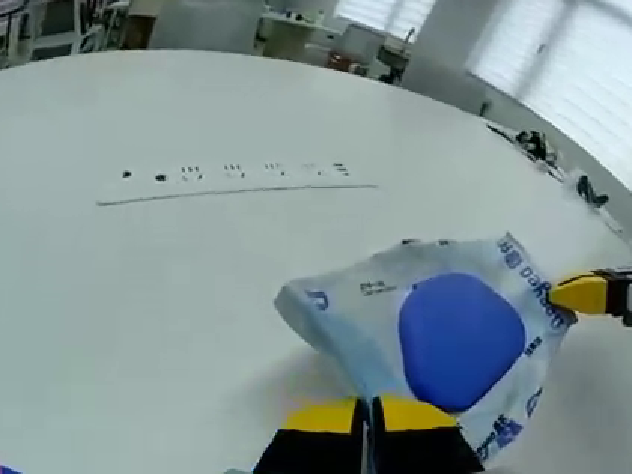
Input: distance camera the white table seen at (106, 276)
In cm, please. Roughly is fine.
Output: 17
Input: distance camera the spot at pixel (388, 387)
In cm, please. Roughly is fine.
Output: 12
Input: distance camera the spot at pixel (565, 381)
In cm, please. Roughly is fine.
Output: 20
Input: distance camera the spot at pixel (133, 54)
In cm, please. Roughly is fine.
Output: 54
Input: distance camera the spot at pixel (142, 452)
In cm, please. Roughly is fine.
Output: 11
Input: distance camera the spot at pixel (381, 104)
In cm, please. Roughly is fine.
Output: 69
